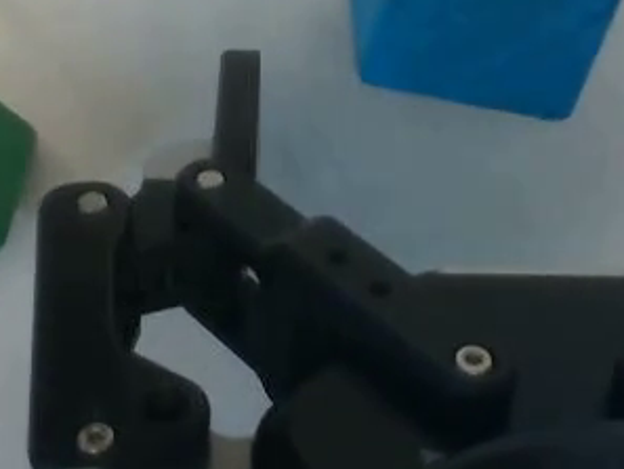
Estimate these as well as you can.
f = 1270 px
What's the distance between pixel 337,215 and pixel 200,352? I need it in centimetres.
6.8

Which one is more distant from the lens: pixel 337,215 or pixel 557,104?
pixel 337,215

depth from camera for pixel 223,45
I need it in centimetres.
32.8

